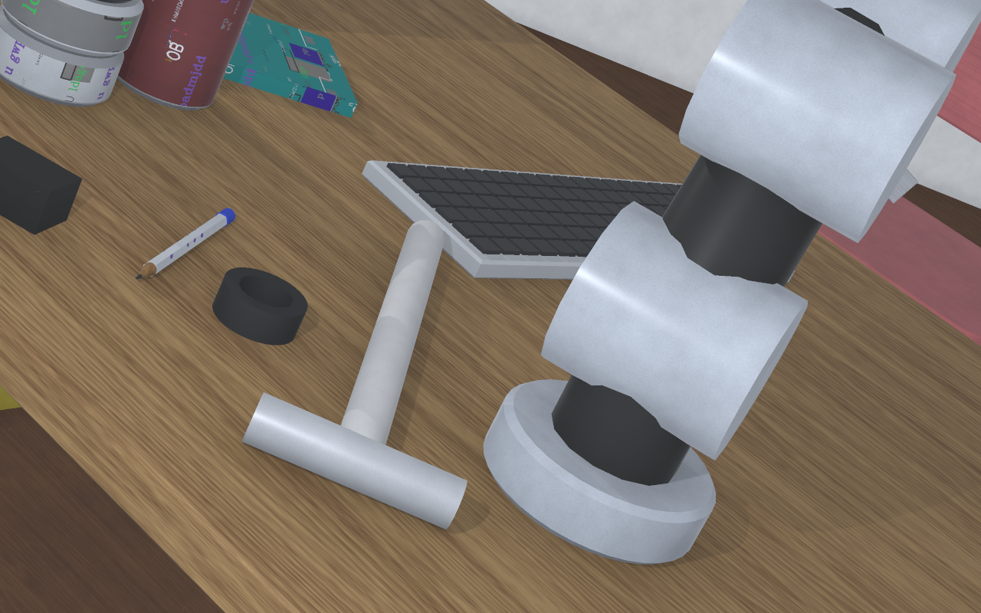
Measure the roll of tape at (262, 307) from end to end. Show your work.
Actual size ≈ 4.8 cm
Endpoints: (219, 288), (300, 324)
Size in the image = sqrt((300 - 219)^2 + (324 - 288)^2) = 89 px
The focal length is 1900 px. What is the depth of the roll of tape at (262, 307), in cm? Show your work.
Depth = focal length * actual size / size in the image = 1900 * 4.8 / 89 = 102.5 cm
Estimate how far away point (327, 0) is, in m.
1.63
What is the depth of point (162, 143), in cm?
121.3
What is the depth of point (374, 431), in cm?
94.8
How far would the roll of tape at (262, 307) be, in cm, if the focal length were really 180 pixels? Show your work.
Depth = focal length * actual size / size in the image = 180 * 4.8 / 89 = 9.7 cm
